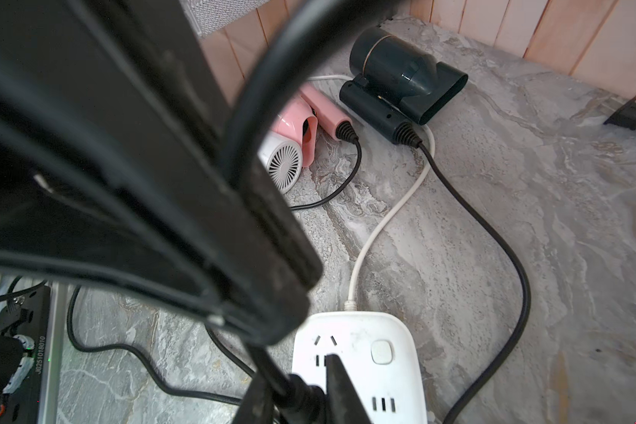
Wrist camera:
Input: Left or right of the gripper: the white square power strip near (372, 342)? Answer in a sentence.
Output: Horizontally, the white square power strip near (372, 342) is offset from the gripper to the right.
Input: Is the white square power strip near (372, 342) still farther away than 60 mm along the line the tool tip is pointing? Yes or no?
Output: yes
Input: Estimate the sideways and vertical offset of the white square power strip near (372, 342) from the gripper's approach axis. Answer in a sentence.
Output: In the gripper's own frame, pointing the fingers straight at the white square power strip near (372, 342) calls for a shift of 53 mm right and 80 mm down.
